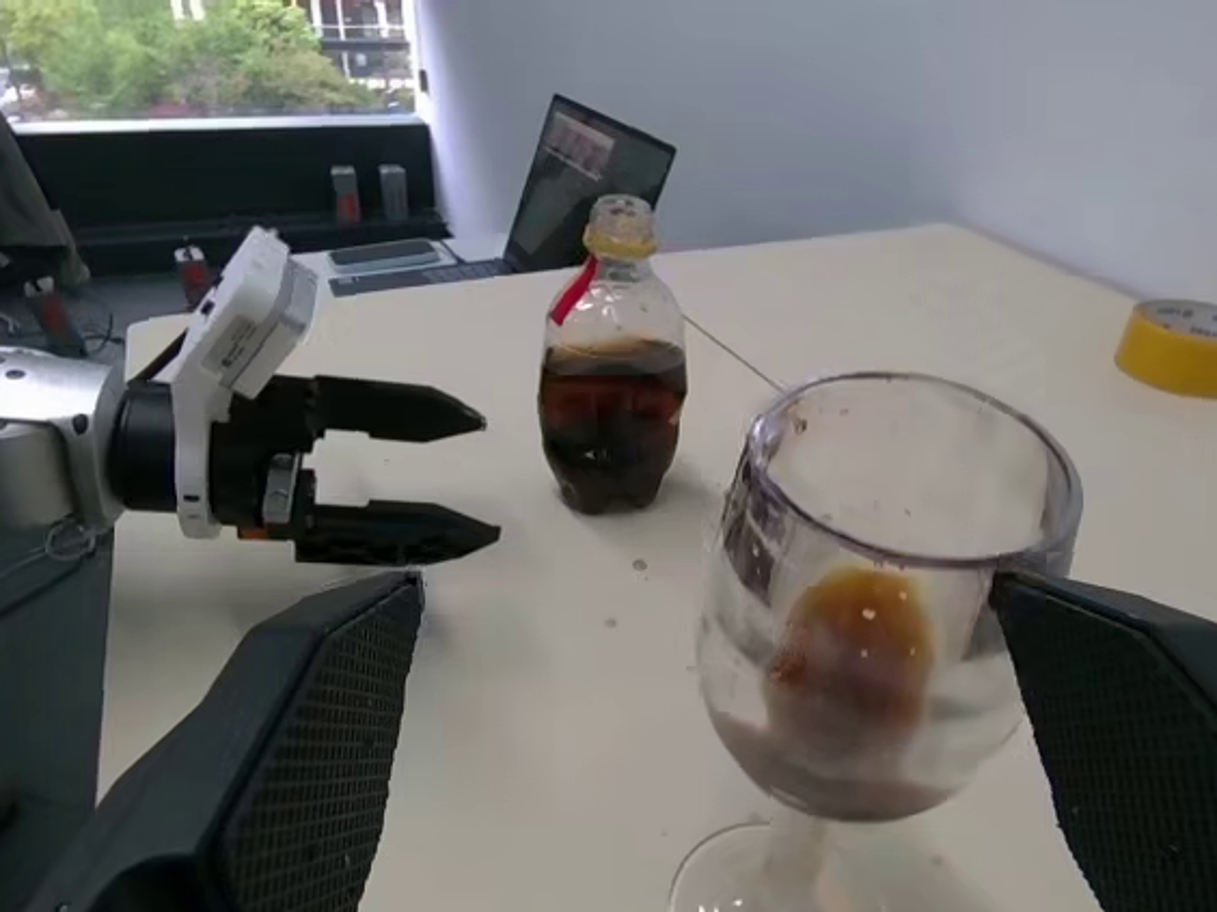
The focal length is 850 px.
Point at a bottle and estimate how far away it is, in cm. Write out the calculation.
Location: (611, 399)
Edges: (611, 197), (611, 507)
Size in the image = 507 - 197 = 310 px
Physical size ≈ 14.0 cm
Distance = focal length · physical size / size in the image = 850 · 14.0 / 310 = 38.4 cm
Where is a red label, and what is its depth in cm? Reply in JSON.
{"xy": [572, 296], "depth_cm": 36.5}
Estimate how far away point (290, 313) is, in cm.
27.3
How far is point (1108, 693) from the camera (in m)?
0.080
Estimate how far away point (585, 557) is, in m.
0.389
